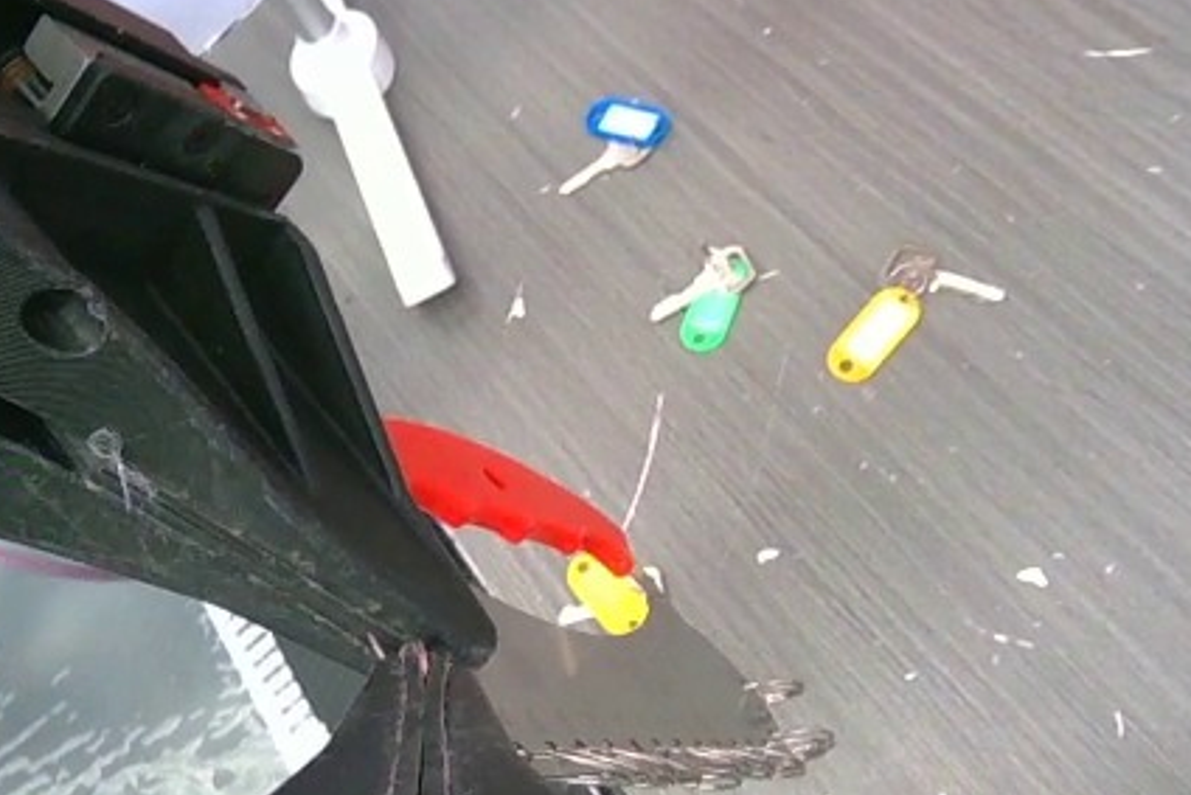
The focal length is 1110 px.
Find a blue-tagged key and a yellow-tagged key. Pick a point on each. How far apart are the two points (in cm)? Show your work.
Blue-tagged key: pixel (639, 125), depth: about 57.1 cm
Yellow-tagged key: pixel (889, 316), depth: about 49.3 cm
Offset in the image plane: about 15.2 cm
Depth offset = 57.1 - 49.3 = 7.8 cm
Straight-line distance = sqrt(offset in the image plane^2 + depth offset^2) = sqrt(15.2^2 + 7.8^2) = 17.1 cm
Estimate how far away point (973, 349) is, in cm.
47.9
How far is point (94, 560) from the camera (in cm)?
14.9
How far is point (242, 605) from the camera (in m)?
0.156
